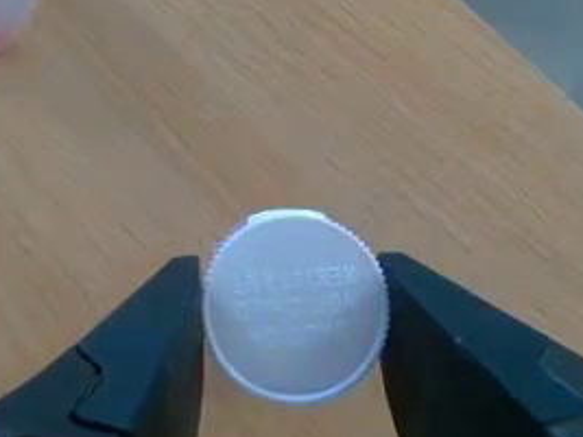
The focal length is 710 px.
The camera sees point (x=577, y=55) at a depth of 50.7 inches.
The camera sees point (x=103, y=374) at a depth of 2.6 inches.
The camera sees point (x=405, y=36) at a depth of 6.8 inches.
The camera sees point (x=42, y=296) at a depth of 5.9 inches.
The camera sees point (x=357, y=130) at a depth of 6.5 inches.
